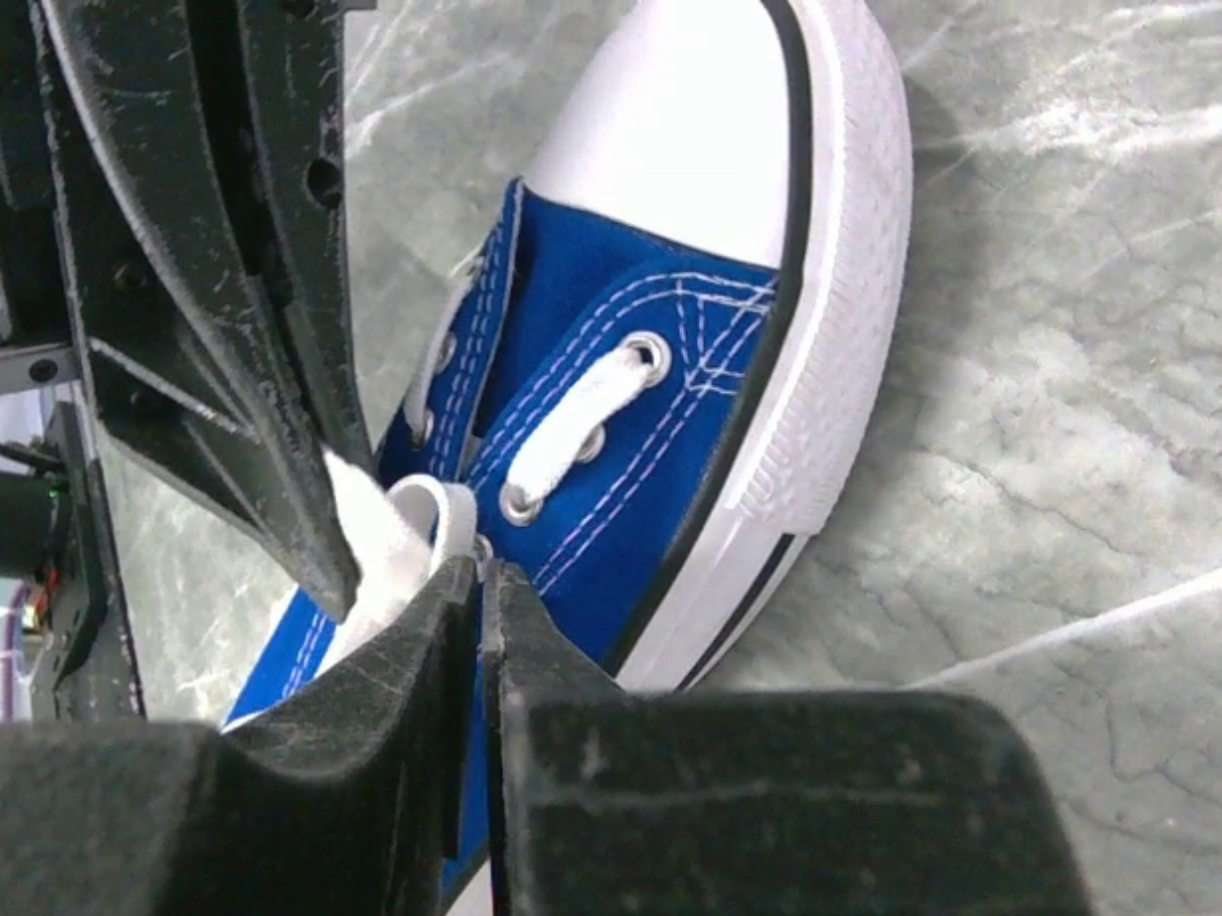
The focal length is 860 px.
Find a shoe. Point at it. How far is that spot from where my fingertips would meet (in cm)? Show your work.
Where the fingertips would meet: at (481, 581), depth ≈ 14.9 cm
Shoe: at (636, 408), depth ≈ 14.6 cm
Ahead = object depth − fingertip depth = 14.6 − 14.9 = -0.3 cm
Right of the fingertips ≈ 2.6 cm
Down from the fingertips ≈ -3.0 cm
Total distance = √(ahead² + right² + down²) = √((-0.3)² + 2.6² + (-3.0)²) = 4.0 cm
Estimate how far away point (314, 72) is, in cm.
15.9
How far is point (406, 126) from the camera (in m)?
0.305
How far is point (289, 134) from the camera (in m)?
0.158
